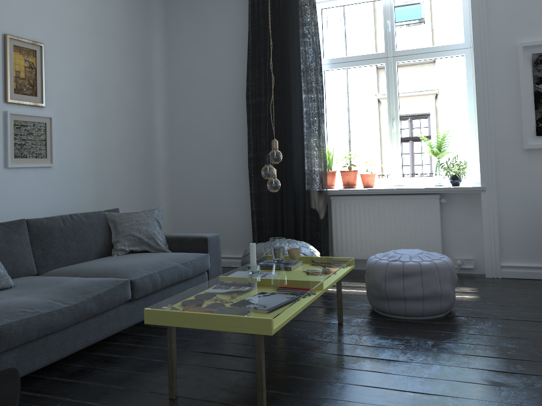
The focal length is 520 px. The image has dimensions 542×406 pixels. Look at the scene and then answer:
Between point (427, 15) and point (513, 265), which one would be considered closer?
point (513, 265)

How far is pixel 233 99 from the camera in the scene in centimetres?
529

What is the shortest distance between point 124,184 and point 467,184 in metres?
3.26

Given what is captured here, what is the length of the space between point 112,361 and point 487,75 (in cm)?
362

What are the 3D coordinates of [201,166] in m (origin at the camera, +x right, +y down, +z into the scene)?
(-0.74, -0.38, 5.49)

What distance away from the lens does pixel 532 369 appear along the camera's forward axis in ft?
8.37

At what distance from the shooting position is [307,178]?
16.2 feet

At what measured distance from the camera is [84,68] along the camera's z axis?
14.4ft

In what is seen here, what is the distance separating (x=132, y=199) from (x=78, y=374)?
253 centimetres

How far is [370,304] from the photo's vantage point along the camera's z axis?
3.78 meters

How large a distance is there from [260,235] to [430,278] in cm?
207

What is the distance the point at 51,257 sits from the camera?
354 centimetres

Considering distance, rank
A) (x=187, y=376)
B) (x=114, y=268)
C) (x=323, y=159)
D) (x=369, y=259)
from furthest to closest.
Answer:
(x=323, y=159), (x=369, y=259), (x=114, y=268), (x=187, y=376)

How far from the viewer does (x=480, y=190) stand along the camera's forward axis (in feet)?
14.6

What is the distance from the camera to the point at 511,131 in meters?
4.34

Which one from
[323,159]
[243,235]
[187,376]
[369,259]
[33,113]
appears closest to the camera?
[187,376]

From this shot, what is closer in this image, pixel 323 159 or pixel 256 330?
pixel 256 330

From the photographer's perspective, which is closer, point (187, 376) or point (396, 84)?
point (187, 376)

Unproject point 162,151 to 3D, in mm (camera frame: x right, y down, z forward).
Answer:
(-1153, -546, 5495)

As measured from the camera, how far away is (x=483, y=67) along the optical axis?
4.35 meters

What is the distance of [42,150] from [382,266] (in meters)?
2.68

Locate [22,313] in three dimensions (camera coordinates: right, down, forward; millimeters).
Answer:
(-1151, 506, 2483)

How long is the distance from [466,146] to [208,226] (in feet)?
8.86
